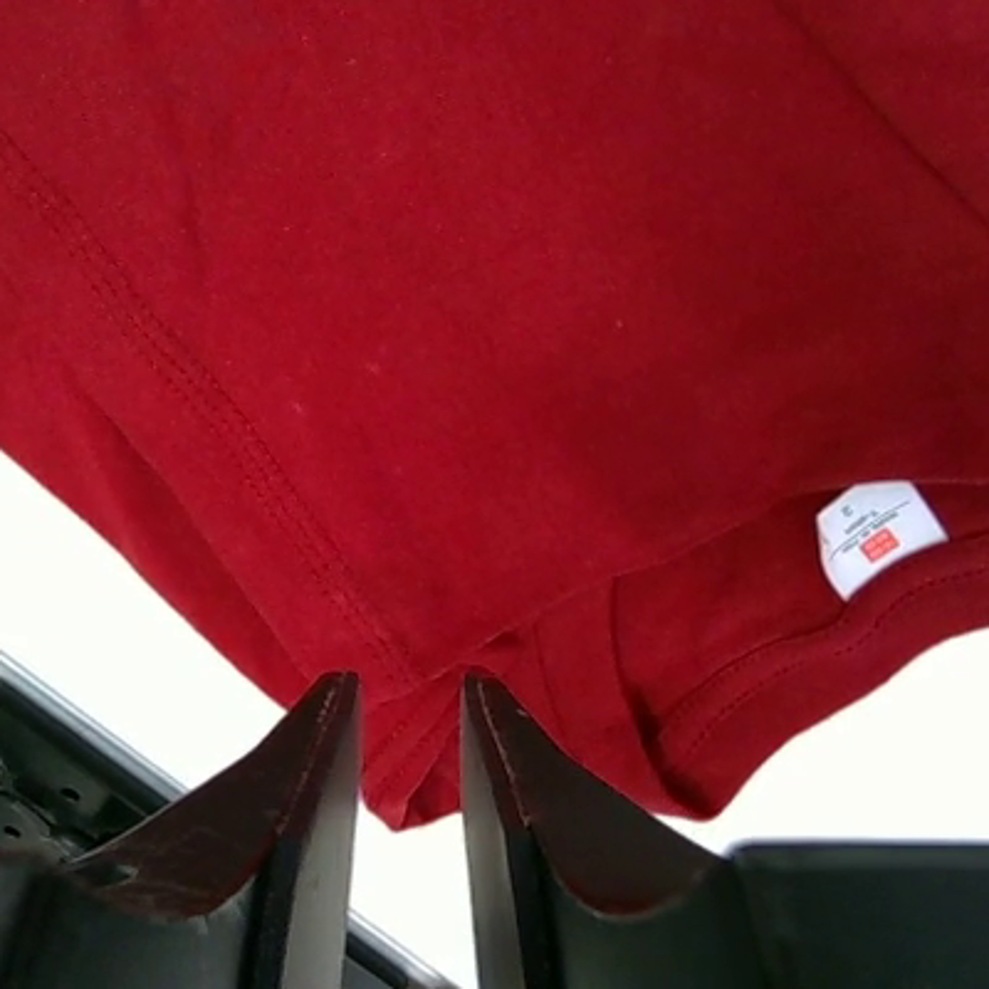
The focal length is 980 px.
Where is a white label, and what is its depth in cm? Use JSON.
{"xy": [878, 522], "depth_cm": 20.3}
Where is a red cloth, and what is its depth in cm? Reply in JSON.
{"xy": [461, 317], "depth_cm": 19.0}
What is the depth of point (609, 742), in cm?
25.8
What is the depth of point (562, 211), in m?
0.172
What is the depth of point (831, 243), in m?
0.164
